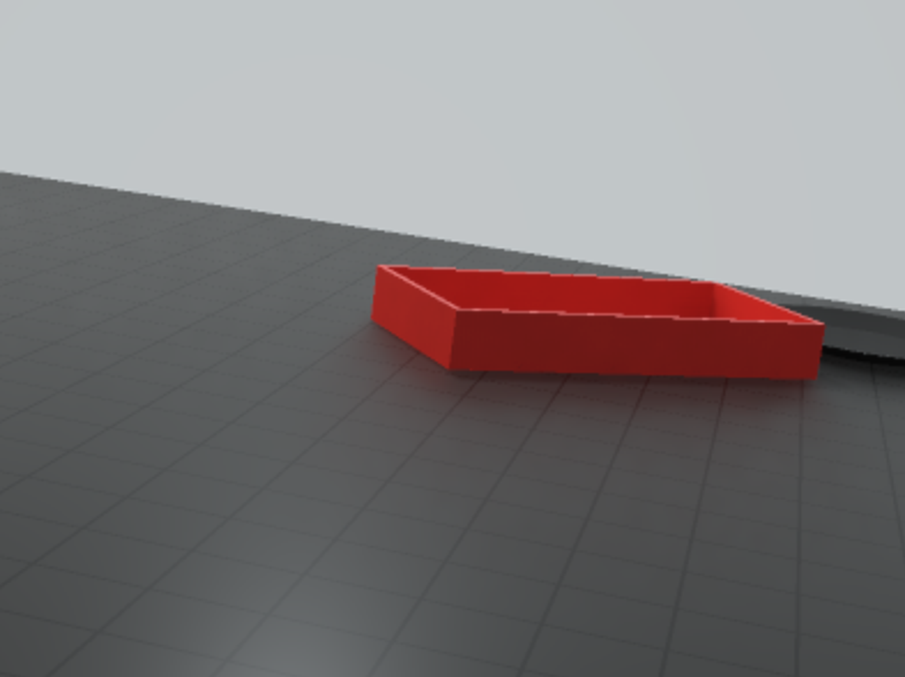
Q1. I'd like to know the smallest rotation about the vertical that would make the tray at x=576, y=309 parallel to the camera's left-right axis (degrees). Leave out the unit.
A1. 24

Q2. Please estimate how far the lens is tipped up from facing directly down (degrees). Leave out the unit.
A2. 78

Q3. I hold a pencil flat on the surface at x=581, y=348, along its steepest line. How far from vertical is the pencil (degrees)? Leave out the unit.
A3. 0

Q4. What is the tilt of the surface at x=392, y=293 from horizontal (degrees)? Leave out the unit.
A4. 90

